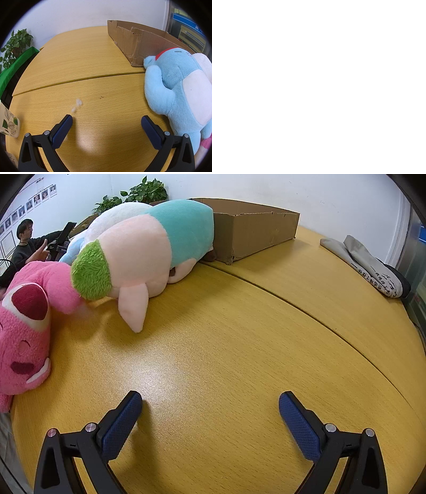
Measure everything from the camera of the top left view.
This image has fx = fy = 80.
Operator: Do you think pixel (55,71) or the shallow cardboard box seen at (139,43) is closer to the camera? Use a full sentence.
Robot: For pixel (55,71) versus the shallow cardboard box seen at (139,43), closer to the camera is the shallow cardboard box seen at (139,43).
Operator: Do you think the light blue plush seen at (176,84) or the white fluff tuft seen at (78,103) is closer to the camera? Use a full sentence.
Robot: For the light blue plush seen at (176,84) versus the white fluff tuft seen at (78,103), closer to the camera is the light blue plush.
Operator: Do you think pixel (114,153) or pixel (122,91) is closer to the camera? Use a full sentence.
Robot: For pixel (114,153) versus pixel (122,91), closer to the camera is pixel (114,153).
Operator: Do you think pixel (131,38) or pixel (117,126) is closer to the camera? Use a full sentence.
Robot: For pixel (131,38) versus pixel (117,126), closer to the camera is pixel (117,126).
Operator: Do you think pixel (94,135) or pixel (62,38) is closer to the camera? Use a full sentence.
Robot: For pixel (94,135) versus pixel (62,38), closer to the camera is pixel (94,135).
